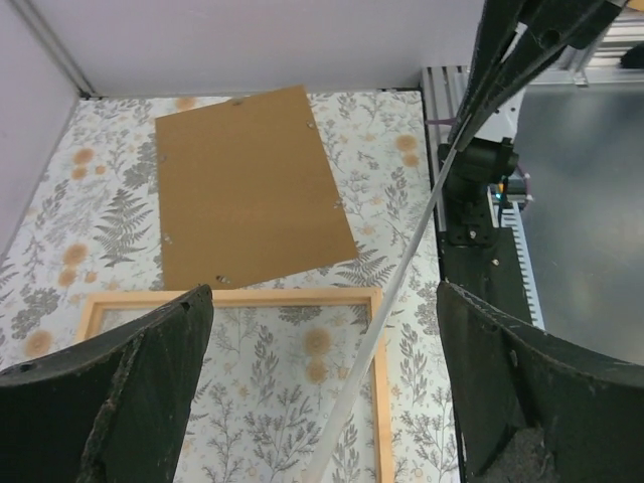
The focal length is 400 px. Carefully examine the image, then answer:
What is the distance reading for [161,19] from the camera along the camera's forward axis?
0.717 meters

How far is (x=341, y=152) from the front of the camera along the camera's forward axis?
710mm

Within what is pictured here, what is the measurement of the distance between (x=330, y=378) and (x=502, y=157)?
0.370 m

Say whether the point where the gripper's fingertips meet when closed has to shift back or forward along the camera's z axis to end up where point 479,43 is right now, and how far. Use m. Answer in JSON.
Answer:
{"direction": "forward", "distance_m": 0.050}

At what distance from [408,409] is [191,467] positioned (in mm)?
282

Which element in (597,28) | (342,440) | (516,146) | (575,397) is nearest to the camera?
(575,397)

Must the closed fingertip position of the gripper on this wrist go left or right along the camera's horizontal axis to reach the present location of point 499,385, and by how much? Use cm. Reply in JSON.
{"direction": "right", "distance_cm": 4.3}

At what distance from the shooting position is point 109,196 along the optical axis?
2.282ft

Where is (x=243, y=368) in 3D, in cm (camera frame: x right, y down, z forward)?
(-11.7, 17.4, 54.2)

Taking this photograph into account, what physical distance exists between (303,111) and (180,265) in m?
0.372

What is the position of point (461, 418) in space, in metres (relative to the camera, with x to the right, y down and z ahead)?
(0.042, 0.055, 0.122)

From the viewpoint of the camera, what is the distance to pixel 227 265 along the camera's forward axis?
617 millimetres

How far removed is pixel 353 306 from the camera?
575 mm

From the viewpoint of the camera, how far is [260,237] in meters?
0.635

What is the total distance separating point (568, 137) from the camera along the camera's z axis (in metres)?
0.694

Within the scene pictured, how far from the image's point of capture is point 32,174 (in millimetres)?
718

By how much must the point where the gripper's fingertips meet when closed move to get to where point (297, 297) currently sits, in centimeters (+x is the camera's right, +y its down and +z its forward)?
(-4.3, 6.0, 42.5)

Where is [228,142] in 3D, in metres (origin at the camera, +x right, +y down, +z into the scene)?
(-0.185, -0.187, 0.735)

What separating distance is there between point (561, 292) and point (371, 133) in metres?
0.409

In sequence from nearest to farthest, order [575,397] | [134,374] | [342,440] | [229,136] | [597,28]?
1. [575,397]
2. [134,374]
3. [597,28]
4. [342,440]
5. [229,136]

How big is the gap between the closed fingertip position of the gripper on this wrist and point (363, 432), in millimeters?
413

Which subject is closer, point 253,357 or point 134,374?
point 134,374

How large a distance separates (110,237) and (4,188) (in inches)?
8.02

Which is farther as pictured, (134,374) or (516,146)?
(516,146)

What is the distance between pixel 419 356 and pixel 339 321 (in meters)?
0.119

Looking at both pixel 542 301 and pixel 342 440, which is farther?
pixel 542 301

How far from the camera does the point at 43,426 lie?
0.061 meters
